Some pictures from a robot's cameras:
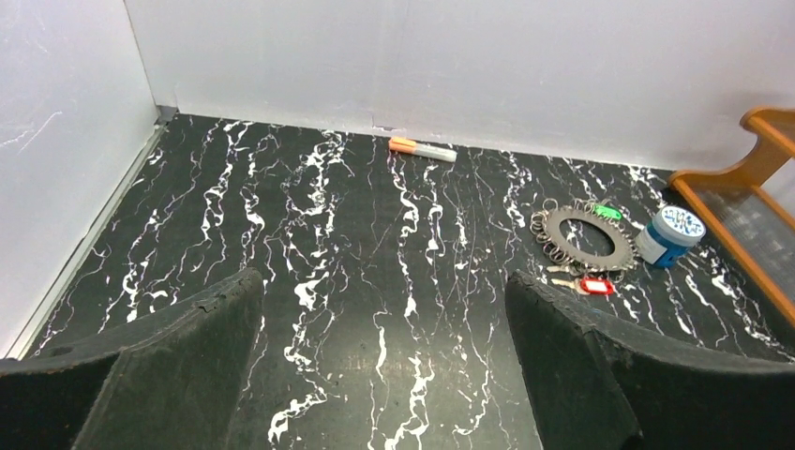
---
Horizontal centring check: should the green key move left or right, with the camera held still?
left

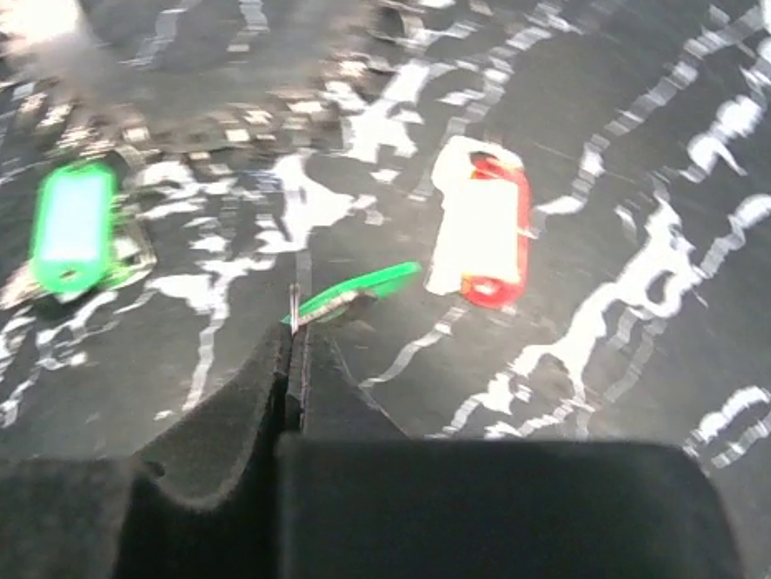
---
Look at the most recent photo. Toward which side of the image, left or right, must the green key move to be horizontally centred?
right

